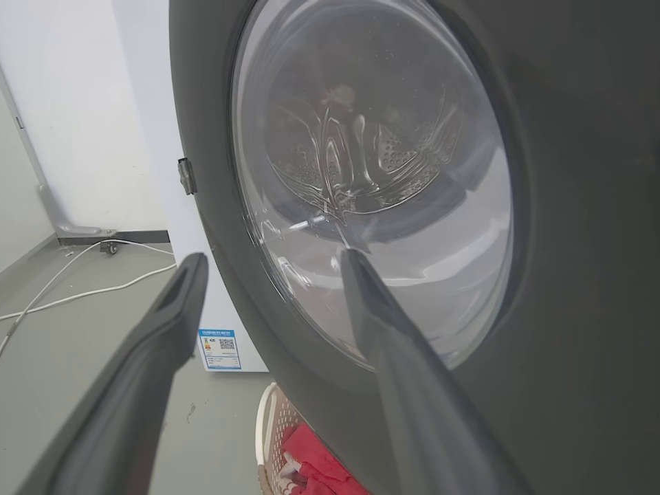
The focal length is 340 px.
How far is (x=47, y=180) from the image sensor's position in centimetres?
101.7

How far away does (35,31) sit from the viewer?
0.791m

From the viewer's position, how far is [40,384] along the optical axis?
65.3cm

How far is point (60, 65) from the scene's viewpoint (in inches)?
33.18

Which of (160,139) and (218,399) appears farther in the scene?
(218,399)

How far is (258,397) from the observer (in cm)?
63.8

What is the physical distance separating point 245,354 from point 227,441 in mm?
148

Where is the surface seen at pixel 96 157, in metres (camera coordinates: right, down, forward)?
(-0.752, -0.290, 0.990)

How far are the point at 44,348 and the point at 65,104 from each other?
70.9 centimetres

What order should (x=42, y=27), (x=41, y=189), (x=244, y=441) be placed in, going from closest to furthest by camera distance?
(x=244, y=441) < (x=42, y=27) < (x=41, y=189)

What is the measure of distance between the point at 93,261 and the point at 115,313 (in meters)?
0.340

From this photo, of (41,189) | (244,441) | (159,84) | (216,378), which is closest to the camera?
(159,84)

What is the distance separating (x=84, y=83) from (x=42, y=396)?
836 mm

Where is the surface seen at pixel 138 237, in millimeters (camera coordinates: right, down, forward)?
(-694, -35, 1146)

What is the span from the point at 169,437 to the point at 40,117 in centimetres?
102.0

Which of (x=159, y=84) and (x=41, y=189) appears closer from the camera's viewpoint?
(x=159, y=84)

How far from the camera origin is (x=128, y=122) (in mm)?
935

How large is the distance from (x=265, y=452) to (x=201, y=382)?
310mm

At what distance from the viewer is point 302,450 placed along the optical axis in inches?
18.56

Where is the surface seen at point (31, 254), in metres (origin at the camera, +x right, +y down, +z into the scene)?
(-0.979, 0.024, 0.981)

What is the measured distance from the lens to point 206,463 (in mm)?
538

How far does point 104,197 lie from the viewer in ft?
3.484

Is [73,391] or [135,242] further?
[135,242]
